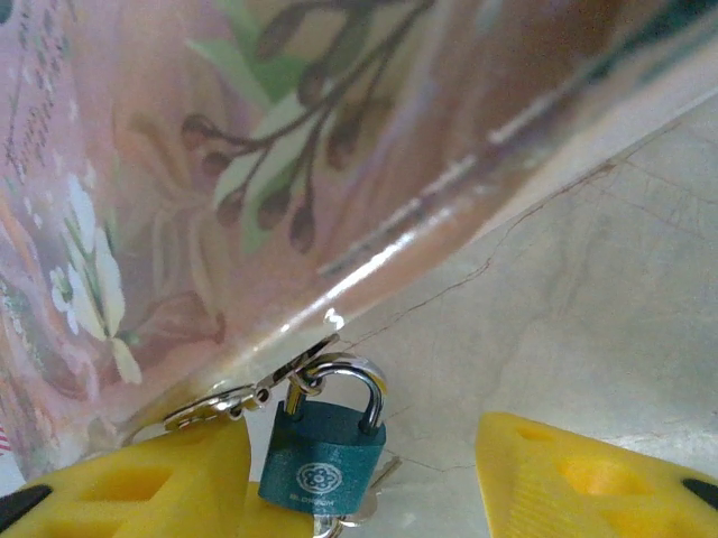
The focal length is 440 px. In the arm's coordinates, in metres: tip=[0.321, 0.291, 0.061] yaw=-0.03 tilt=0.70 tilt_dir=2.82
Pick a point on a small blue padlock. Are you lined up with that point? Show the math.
Small blue padlock: pixel (322, 465)
Going straight down, the gripper lands at: (367, 431)
Offset right in the image ~ -0.007 m
Offset up in the image ~ -0.007 m
Image right, in the arm's axes = (cos(yaw), sin(yaw)) = (cos(-0.03), sin(-0.03)) = (1.000, -0.030)
Image up, in the arm's axes = (-sin(yaw), cos(yaw)) = (0.030, 1.000)
Move = offset right * image right + offset up * image up = -0.007 * (1.000, -0.030) + (-0.007) * (0.030, 1.000) = (-0.007, -0.007) m
Goal = tip + move = (0.321, 0.291) + (-0.007, -0.007) = (0.314, 0.284) m
Length of the move = sqrt((-0.007)**2 + (-0.007)**2) = 0.010 m
Lined up (within 0.02 m)? 0.010 < 0.02, so yes
